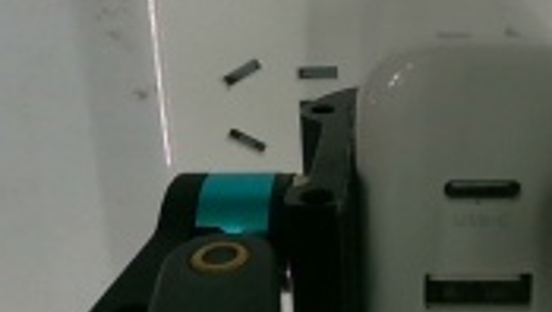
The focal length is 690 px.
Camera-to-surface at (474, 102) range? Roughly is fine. 78 mm
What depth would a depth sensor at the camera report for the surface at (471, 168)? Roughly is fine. 81 mm
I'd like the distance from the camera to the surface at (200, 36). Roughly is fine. 129 mm
